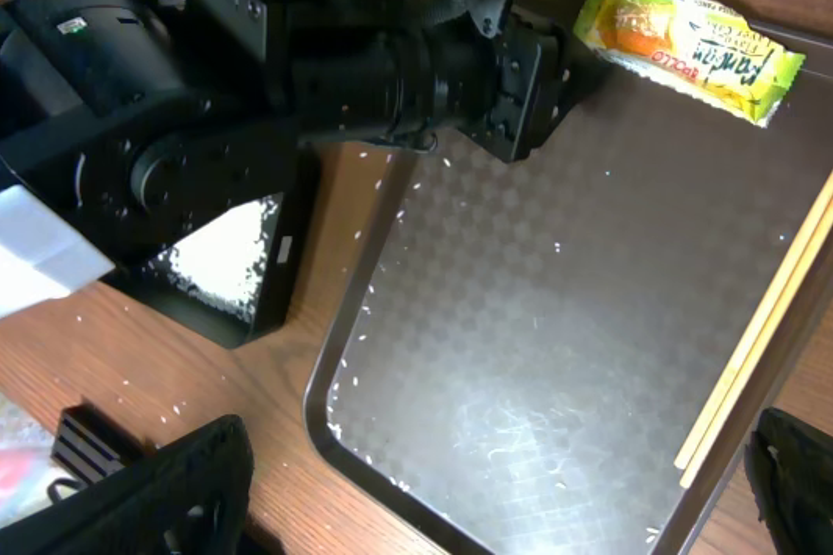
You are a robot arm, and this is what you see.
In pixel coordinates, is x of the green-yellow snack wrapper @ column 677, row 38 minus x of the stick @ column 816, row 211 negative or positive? Negative
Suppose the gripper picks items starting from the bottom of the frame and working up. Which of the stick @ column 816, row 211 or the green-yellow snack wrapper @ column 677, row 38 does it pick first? The stick
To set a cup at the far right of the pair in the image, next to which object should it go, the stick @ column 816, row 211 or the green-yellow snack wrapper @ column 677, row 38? The stick
